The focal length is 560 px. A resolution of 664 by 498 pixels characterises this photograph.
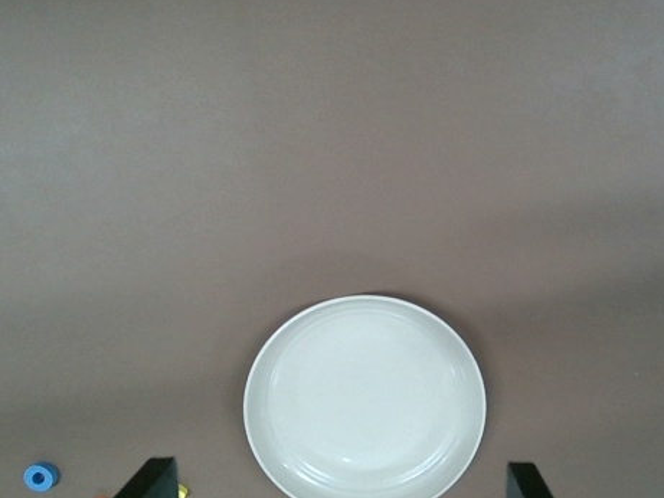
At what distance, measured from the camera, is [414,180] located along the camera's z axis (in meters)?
0.441

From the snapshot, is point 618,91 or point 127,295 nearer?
point 618,91

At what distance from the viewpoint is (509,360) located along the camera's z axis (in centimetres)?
45.8

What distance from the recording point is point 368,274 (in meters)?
0.456

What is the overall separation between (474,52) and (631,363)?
28.9 cm

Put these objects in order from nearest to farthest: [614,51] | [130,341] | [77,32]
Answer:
1. [614,51]
2. [77,32]
3. [130,341]

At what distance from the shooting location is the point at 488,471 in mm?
476

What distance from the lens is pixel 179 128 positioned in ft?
1.473

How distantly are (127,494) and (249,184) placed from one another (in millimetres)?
339

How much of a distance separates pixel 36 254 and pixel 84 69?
15.3 cm

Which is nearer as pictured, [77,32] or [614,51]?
[614,51]

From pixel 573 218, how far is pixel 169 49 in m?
0.342

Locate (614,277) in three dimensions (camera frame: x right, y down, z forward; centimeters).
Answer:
(23.3, 2.3, 44.0)

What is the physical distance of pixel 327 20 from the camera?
0.427 metres

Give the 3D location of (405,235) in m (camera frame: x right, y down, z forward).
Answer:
(0.060, -0.011, 0.448)

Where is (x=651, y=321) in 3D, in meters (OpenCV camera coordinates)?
(0.269, 0.061, 0.443)

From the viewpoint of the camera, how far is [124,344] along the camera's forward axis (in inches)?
19.00

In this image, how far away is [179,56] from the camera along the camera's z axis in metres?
0.440

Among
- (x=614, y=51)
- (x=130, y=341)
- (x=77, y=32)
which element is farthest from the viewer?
(x=130, y=341)

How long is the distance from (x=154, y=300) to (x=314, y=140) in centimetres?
18.7

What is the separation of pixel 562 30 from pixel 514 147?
0.093m

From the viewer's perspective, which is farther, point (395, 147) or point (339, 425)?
point (339, 425)

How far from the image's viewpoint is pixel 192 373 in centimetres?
48.2
